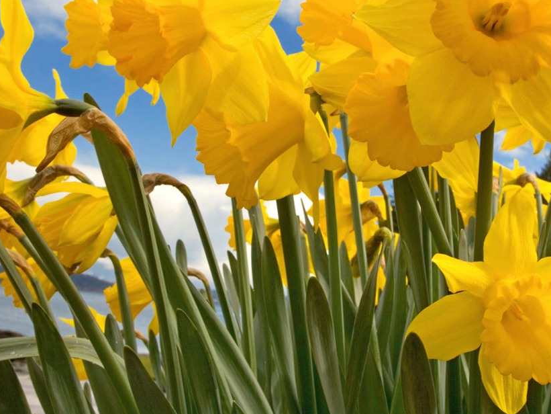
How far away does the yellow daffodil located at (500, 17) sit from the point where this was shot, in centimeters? 34.1 centimeters
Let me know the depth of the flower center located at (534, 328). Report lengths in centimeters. 38.1 centimeters
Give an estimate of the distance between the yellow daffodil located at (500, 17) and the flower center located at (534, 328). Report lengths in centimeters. 13.0 centimeters
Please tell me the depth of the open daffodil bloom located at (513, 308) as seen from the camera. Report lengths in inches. 15.2 inches
